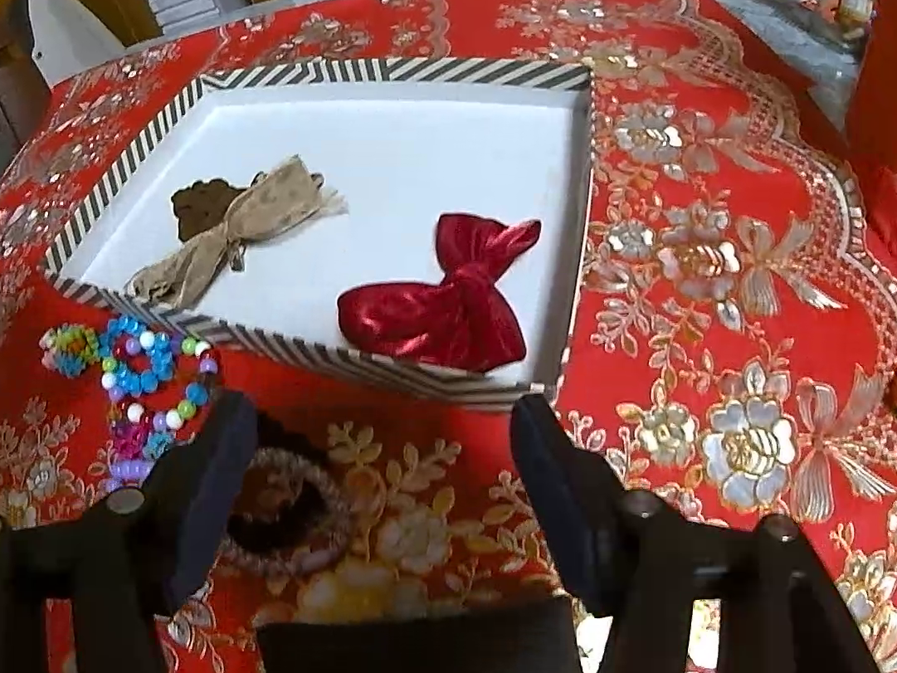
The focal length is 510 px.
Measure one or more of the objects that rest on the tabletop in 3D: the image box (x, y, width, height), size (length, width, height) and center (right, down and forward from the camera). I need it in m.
white striped box lid: [42, 57, 550, 355]; [0.259, 0.235, 0.030]; [-0.051, -0.078, 0.273] m

